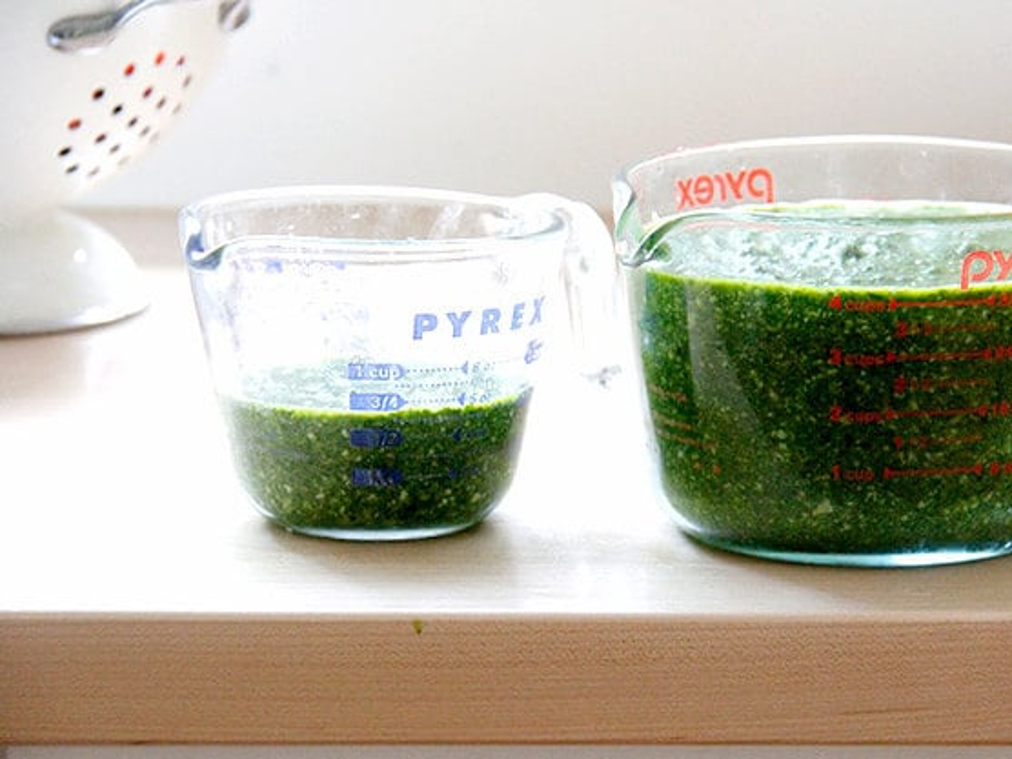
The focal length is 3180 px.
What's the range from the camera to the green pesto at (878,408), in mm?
roughly 889 millimeters
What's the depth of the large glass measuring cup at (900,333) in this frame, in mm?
roughly 883 millimeters
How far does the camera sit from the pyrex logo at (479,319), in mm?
roughly 930 millimeters
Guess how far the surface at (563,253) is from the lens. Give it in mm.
roughly 966 millimeters
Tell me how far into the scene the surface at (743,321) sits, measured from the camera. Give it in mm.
roughly 895 millimeters
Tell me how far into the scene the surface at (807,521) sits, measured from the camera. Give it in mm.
roughly 910 millimeters
